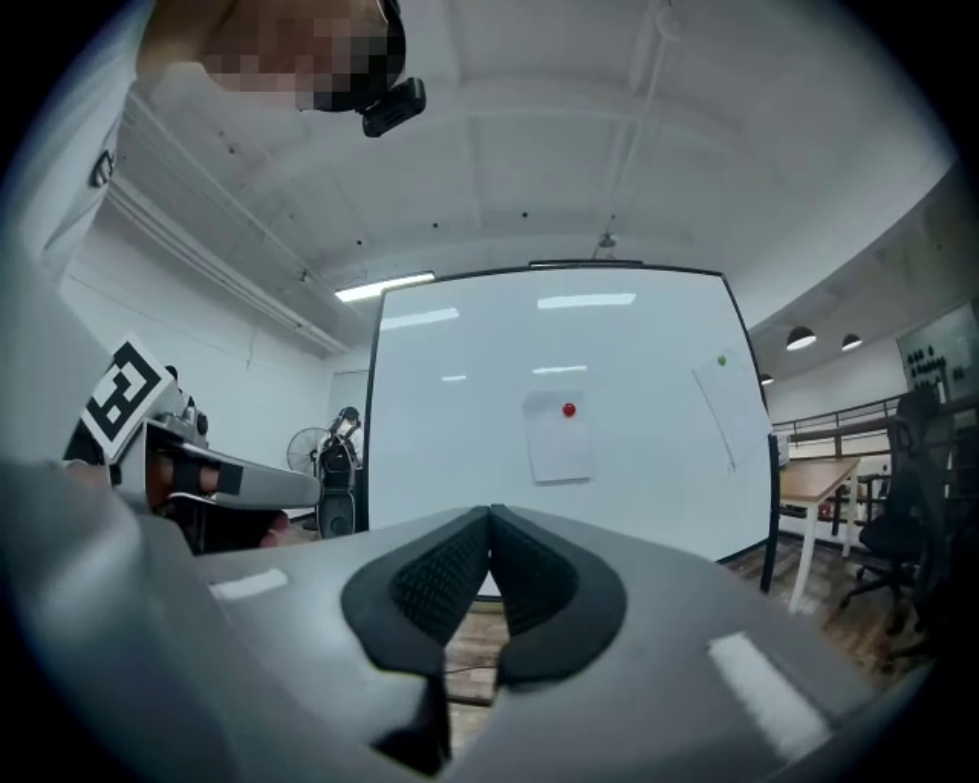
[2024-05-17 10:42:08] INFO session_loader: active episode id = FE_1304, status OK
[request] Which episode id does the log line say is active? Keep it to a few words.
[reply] FE_1304
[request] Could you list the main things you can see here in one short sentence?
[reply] There's a whiteboard with papers and magnets, a gripper with dark jaws, a person in a light top, a fan, a table, an office chair and some ceiling lamps.
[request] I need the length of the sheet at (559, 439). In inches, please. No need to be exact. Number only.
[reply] 8
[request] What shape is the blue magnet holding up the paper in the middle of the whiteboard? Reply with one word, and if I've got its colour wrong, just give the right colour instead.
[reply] Red
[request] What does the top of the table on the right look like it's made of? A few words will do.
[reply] Light brown wood
